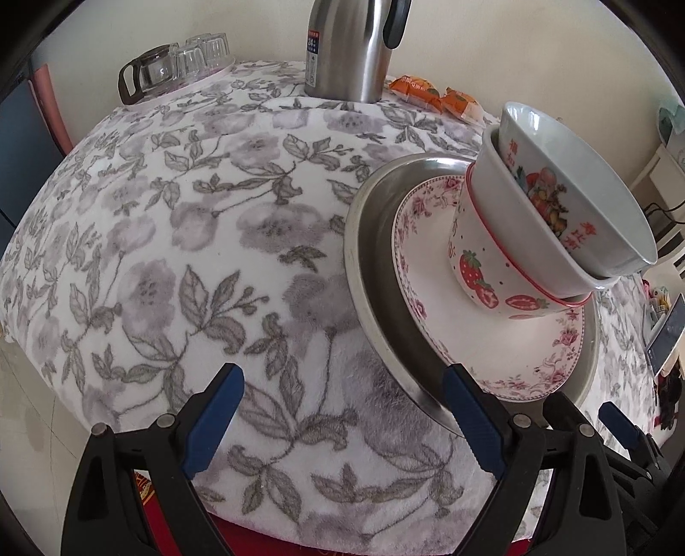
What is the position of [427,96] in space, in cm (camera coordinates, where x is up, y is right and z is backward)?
(31.9, 13.8, -31.9)

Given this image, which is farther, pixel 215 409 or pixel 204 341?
pixel 204 341

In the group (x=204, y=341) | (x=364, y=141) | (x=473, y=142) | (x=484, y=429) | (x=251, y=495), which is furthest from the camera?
(x=473, y=142)

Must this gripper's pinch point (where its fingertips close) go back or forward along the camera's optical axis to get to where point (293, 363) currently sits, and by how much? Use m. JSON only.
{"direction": "forward", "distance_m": 0.041}

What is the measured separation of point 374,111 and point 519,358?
348 mm

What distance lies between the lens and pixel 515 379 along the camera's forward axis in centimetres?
14.1

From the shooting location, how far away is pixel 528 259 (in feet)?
0.32

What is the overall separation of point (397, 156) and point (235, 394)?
28.9 cm

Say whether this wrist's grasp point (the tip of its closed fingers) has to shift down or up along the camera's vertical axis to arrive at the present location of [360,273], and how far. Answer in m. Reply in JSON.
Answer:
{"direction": "up", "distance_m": 0.045}

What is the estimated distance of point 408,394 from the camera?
4.48 inches

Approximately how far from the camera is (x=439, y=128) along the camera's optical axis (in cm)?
30.9

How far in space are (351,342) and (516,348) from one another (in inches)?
4.81

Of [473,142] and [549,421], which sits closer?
[549,421]

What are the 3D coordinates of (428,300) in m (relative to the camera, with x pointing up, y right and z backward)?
(-0.004, 0.056, -0.162)

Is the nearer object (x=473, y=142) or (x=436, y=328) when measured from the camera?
(x=436, y=328)

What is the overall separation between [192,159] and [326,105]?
200mm

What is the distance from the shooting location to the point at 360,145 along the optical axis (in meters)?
0.27

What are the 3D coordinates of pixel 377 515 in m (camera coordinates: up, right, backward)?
(-0.152, 0.025, -0.132)

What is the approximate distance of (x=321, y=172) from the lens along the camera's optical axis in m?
0.25

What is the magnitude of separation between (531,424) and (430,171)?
191 mm

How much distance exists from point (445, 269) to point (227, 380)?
157 millimetres

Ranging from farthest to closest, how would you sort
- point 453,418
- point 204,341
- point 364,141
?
point 364,141
point 204,341
point 453,418

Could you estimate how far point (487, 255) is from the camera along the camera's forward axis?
0.12 m

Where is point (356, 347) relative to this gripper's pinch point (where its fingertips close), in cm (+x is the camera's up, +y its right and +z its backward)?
(-0.2, 1.1, -5.0)

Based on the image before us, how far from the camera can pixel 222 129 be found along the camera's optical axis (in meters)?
0.26

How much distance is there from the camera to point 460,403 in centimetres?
9.1

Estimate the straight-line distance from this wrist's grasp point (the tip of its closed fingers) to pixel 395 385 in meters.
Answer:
0.06
